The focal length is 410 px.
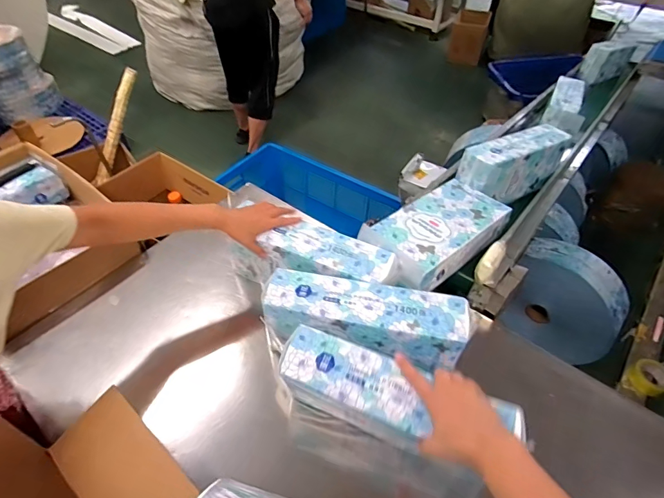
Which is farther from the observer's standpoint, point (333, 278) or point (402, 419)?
point (333, 278)

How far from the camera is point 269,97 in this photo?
7.698ft

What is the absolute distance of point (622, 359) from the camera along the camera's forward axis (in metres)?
1.503

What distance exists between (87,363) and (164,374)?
0.154 m

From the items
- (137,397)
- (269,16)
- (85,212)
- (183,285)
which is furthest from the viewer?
(269,16)

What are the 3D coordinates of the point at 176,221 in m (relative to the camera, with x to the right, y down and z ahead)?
(-0.294, -0.051, 0.751)

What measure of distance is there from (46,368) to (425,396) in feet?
2.404

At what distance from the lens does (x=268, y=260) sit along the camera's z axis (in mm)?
825

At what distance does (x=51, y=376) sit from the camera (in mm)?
775

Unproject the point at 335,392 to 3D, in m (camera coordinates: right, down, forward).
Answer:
(0.004, 0.211, 0.595)

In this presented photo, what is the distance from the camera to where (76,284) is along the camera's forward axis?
2.895 ft

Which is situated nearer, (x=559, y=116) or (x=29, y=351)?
(x=29, y=351)

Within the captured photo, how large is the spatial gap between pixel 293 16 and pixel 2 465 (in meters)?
2.209

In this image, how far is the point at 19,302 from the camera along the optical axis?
0.804 meters

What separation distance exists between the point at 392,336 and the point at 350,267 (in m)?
0.149

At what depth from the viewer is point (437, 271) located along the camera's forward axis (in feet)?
2.616

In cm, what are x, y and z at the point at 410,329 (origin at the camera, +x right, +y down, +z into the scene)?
(12.7, 13.1, 66.9)

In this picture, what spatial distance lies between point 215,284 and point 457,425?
0.603 metres

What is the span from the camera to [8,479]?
0.587m

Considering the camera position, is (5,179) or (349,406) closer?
(349,406)

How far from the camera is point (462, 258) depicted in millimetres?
864

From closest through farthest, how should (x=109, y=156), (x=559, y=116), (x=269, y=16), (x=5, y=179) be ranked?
1. (x=5, y=179)
2. (x=559, y=116)
3. (x=109, y=156)
4. (x=269, y=16)

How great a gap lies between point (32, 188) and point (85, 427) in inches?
30.24
